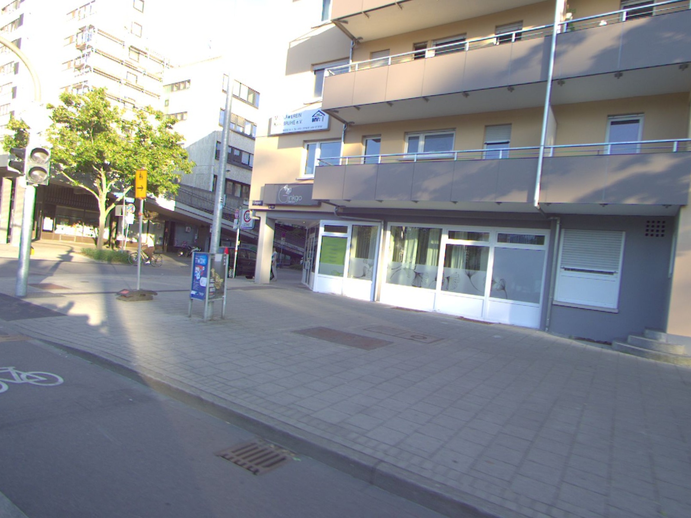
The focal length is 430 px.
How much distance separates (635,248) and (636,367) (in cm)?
383

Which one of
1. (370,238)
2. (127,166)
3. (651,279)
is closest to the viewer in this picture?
(651,279)

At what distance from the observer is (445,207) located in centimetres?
1232

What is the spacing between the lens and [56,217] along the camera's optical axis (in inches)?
1708

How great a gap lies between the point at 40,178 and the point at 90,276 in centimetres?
811

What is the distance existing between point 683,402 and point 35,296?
12.1 m

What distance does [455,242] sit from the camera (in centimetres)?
1278

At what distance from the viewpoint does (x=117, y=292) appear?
11.4 meters

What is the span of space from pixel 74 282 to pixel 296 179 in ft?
25.9

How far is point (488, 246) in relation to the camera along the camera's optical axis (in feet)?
39.9

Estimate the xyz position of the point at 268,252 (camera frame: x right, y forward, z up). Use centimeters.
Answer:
(-311, 1744, 26)

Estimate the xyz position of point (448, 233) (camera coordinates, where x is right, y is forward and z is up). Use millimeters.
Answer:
(3139, 12920, 731)

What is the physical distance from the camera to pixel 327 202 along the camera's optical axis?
13.7 metres

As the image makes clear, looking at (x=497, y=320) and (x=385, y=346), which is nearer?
(x=385, y=346)

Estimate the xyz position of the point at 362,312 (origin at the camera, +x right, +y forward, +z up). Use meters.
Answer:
(0.47, 11.53, -1.40)

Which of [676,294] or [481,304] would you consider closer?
[676,294]

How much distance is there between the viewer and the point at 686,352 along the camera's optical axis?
8.27 metres

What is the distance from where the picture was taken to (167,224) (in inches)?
1698

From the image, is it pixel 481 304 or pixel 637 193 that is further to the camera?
pixel 481 304

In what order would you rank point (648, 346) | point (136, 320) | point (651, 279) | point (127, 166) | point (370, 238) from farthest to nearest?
point (127, 166) → point (370, 238) → point (651, 279) → point (648, 346) → point (136, 320)

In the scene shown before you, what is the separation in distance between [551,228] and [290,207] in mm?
9159

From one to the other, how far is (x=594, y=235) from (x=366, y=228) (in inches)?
280

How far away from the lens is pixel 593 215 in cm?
1056
